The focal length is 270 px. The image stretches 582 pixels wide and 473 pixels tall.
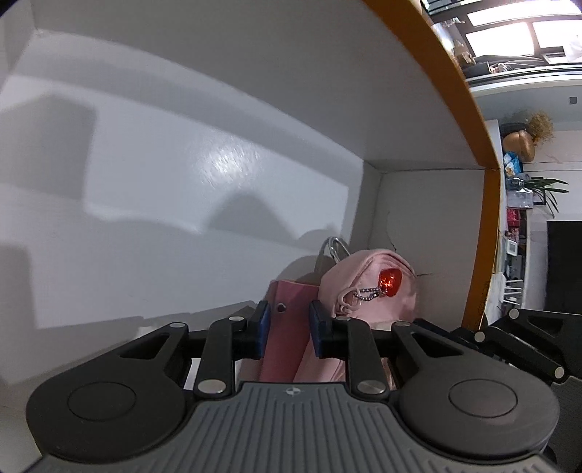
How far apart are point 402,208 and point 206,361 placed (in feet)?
0.604

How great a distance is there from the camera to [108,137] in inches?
3.74

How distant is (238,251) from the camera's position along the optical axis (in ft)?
0.474

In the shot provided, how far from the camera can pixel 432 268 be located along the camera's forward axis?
0.177 m

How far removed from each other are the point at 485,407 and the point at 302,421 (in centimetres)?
4.2

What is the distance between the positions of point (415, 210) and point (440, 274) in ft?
0.176

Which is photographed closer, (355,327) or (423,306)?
(355,327)

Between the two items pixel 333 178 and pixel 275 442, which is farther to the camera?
pixel 333 178

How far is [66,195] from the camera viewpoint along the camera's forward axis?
8.5 centimetres

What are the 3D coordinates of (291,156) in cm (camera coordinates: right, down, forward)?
(-0.3, -5.6, 16.3)

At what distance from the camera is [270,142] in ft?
0.499

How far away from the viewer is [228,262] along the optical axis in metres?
0.141

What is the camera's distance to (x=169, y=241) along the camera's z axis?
120 millimetres

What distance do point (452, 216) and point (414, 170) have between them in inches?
2.04

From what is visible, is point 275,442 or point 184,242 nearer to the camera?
point 275,442

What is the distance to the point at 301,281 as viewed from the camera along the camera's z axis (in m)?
0.174

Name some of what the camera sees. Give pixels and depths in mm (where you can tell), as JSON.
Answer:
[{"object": "pouch", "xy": [287, 338], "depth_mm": 150}, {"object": "curved silver metal ring", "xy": [333, 247]}]

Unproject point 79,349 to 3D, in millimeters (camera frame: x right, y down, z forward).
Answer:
(-102, 49, 90)
